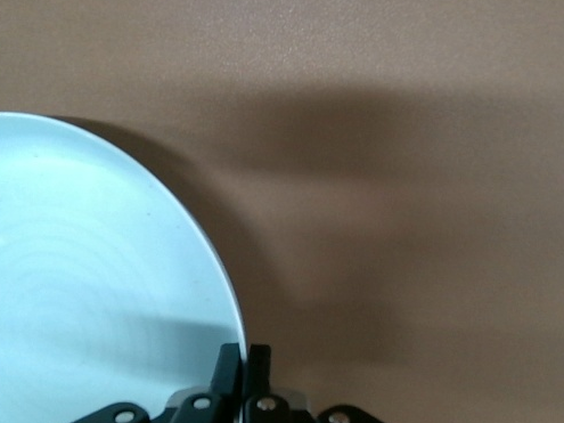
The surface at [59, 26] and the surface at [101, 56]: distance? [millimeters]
19 millimetres.

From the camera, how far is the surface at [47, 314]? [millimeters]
184 millimetres.

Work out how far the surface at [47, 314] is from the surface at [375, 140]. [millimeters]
152 millimetres.

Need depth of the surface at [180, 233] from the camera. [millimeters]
162 millimetres.

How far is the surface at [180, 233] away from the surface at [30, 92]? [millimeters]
82 millimetres.

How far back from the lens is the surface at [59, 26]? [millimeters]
162 millimetres.

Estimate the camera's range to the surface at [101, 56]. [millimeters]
163 millimetres.

